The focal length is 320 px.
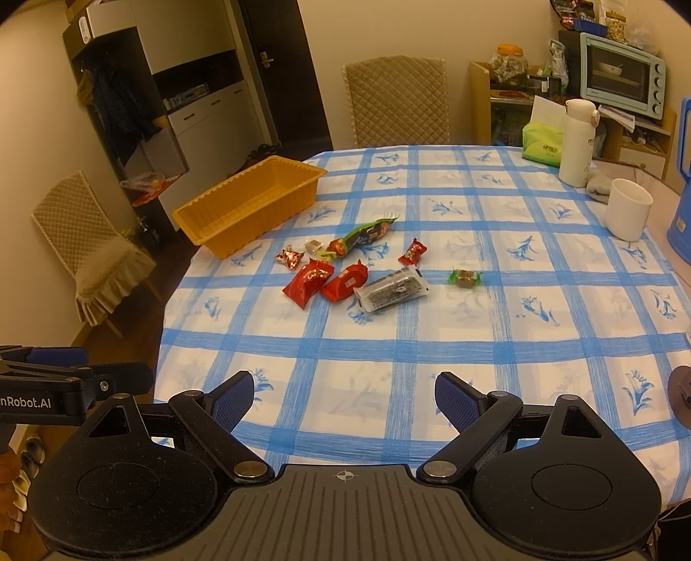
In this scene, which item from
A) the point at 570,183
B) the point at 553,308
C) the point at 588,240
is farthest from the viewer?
the point at 570,183

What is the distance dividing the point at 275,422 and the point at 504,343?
263 millimetres

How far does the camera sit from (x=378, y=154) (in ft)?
2.457

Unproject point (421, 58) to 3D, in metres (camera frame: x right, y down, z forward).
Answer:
(0.311, -0.977, 1.021)

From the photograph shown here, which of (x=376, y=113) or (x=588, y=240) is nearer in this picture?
(x=588, y=240)

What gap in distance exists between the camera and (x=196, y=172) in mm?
2234

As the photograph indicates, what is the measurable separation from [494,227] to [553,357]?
9.70 inches

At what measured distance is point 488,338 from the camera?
33.7cm

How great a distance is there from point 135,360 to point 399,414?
1665 mm

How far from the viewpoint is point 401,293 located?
1.266 ft

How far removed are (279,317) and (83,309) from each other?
162.4 cm

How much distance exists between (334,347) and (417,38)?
145.0 centimetres

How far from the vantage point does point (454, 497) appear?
1.89 inches

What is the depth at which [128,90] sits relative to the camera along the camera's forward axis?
150.6 cm

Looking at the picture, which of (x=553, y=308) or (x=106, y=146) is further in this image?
(x=106, y=146)

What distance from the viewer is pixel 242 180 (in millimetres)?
662

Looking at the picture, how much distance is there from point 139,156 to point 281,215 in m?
2.218

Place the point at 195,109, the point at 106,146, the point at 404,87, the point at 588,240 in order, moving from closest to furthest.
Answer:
the point at 588,240
the point at 404,87
the point at 106,146
the point at 195,109

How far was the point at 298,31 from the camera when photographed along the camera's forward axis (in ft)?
7.550

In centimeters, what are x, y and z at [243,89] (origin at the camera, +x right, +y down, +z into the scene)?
(-101.3, -208.5, 261.8)

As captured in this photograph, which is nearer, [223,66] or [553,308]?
[553,308]

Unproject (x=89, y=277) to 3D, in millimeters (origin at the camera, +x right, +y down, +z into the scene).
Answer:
(-1416, -115, 1374)

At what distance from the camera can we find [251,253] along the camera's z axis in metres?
0.542
